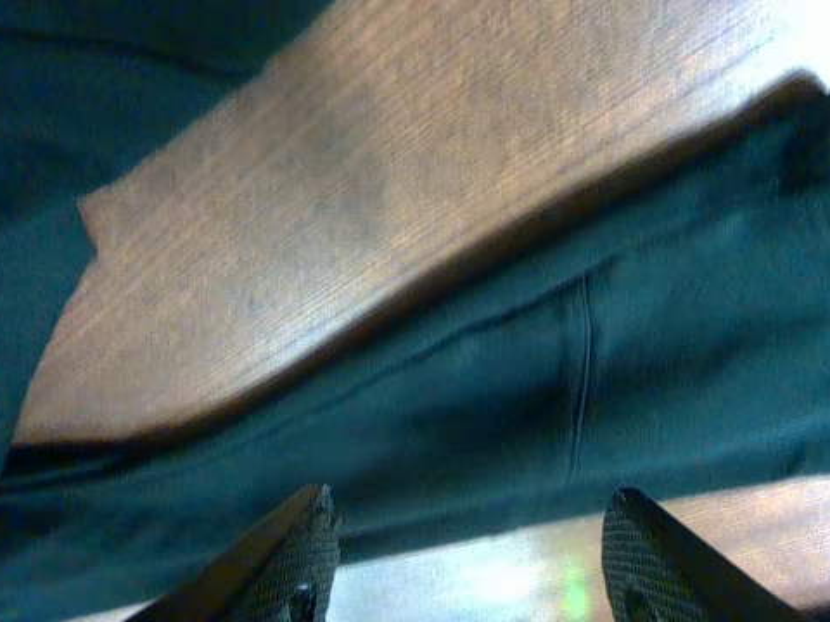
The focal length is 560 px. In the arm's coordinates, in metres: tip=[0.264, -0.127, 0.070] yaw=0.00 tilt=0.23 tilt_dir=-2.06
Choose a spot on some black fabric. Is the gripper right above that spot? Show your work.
Black fabric: at (690, 353)
Spot straight below the gripper: (500, 270)
Error right in the image ≈ 0.058 m
Error up in the image ≈ -0.026 m
Image right, in the arm's axes = (cos(yaw), sin(yaw)) = (cos(0.00), sin(0.00)) = (1.000, 0.000)
Image up, in the arm's axes = (-sin(yaw), cos(yaw)) = (0.000, 1.000)
Move = error right × image right + error up × image up = 0.058 × (1.000, 0.000) + (-0.026) × (0.000, 1.000) = (0.058, -0.026) m
Goal = tip + move = (0.264, -0.127) + (0.058, -0.026) = (0.322, -0.153) m
Length of the move = √(0.058² + (-0.026)²) = 0.064 m
Lined up (within 0.02 m)? 0.064 ≥ 0.02, so no
